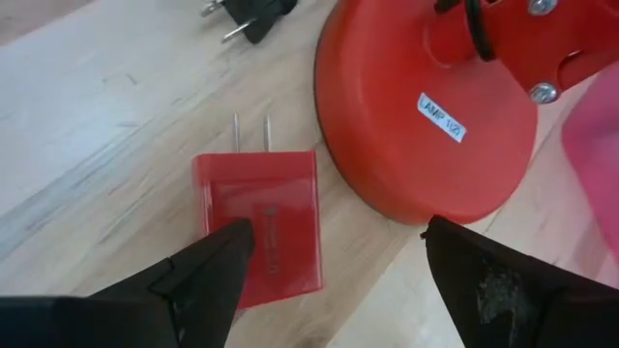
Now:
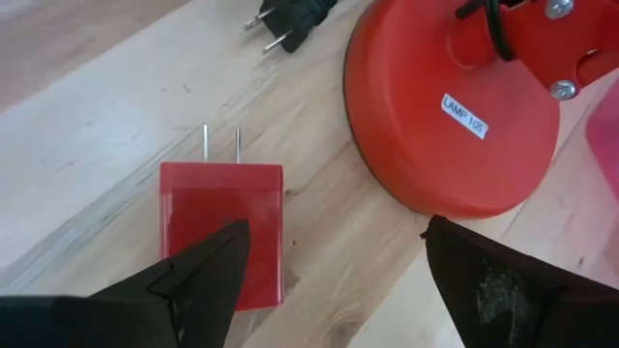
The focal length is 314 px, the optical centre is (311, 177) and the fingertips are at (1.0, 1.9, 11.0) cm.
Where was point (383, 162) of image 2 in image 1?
[356, 166]
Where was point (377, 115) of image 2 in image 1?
[349, 115]
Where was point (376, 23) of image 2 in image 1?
[350, 16]
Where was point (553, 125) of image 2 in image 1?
[531, 128]
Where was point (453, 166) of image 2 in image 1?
[429, 171]
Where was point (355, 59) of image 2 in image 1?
[326, 55]
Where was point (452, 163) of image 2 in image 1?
[428, 168]
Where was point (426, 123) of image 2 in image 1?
[401, 125]
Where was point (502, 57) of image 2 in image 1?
[481, 56]
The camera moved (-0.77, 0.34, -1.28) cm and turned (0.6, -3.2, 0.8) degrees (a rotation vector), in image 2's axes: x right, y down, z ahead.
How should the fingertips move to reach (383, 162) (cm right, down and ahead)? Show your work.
In image 1: (356, 166)
Lens distortion: small
Without the rotation = (356, 166) rotated by (-0.6, 3.2, -0.8) degrees = (374, 168)
Shift in x = 374 - 383 = -9 px, too small to triangulate
Estimated depth ≈ 16.2 cm
Right of the camera = (x - centre x) * depth / focal length = (383 - 311) * 16.2 / 314 = 3.7 cm
Down from the camera = (y - centre y) * depth / focal length = (162 - 177) * 16.2 / 314 = -0.8 cm
Offset = (right, down, depth) - fingertips = (3.7, -0.8, 16.2) - (1.0, 1.9, 11.0) = (2.7, -2.7, 5.2) cm
Is that point where the fingertips would close? no
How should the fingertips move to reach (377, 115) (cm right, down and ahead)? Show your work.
In image 1: (349, 115)
Lens distortion: small
Without the rotation = (349, 115) rotated by (-0.6, 3.2, -0.8) degrees = (366, 117)
Shift in x = 366 - 377 = -11 px
Pixels from centre = 366 - 311 = 55 px
Depth = (focal length * move right - pixels from centre * move ahead) / shift = (314 * (-0.77) - 55 * (-1.28)) / (-11) = (-241.78 - (-70.4)) / (-11) = -171.38 / (-11) = 15.6 cm
Right of the camera = (x - centre x) * depth / focal length = (377 - 311) * 15.6 / 314 = 3.3 cm
Down from the camera = (y - centre y) * depth / focal length = (115 - 177) * 15.6 / 314 = -3.1 cm
Offset = (right, down, depth) - fingertips = (3.3, -3.1, 15.6) - (1.0, 1.9, 11.0) = (2.3, -5.0, 4.6) cm
Is that point where the fingertips would close? no
